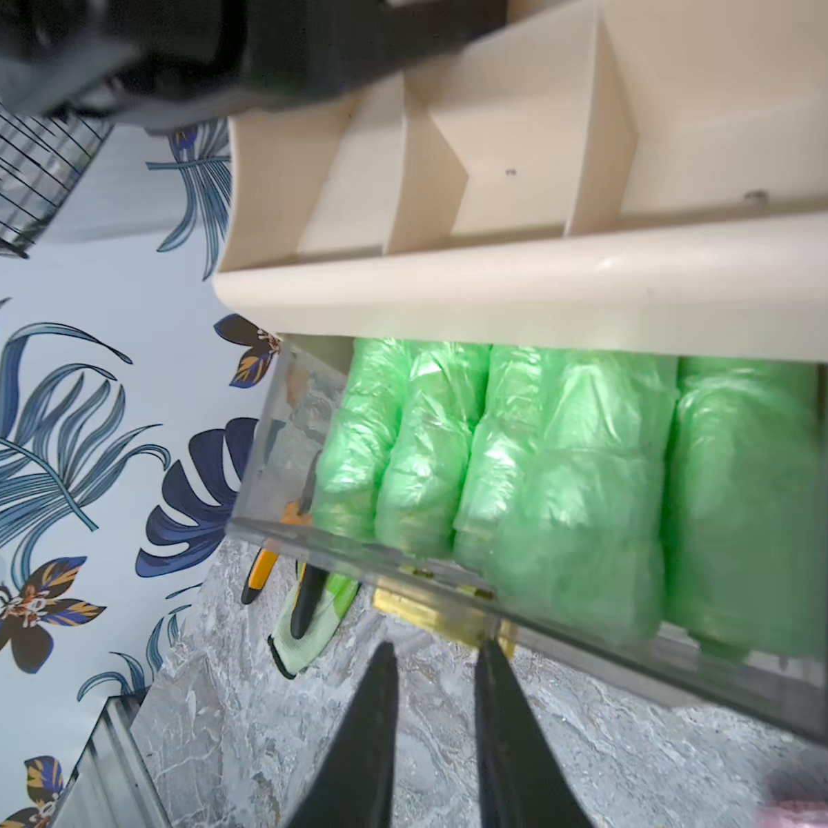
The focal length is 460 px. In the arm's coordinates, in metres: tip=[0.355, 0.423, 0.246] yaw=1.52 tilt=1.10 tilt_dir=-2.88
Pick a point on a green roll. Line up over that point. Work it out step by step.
Green roll: pixel (449, 366)
Where the gripper would land: (651, 698)
Error right in the picture ≈ -0.003 m
Error up in the picture ≈ 0.078 m
Picture right, in the arm's axes = (cos(yaw), sin(yaw)) = (cos(1.52), sin(1.52)) = (0.051, 0.999)
Picture up, in the arm's axes = (-sin(yaw), cos(yaw)) = (-0.999, 0.051)
Move = error right × picture right + error up × picture up = -0.003 × (0.051, 0.999) + 0.078 × (-0.999, 0.051) = (-0.078, 0.001) m
Target = tip + move = (0.355, 0.423) + (-0.078, 0.001) = (0.277, 0.424) m
Length of the move = √((-0.078)² + 0.001²) = 0.078 m
Lined up already (within 0.02 m)? 0.078 ≥ 0.02, so no
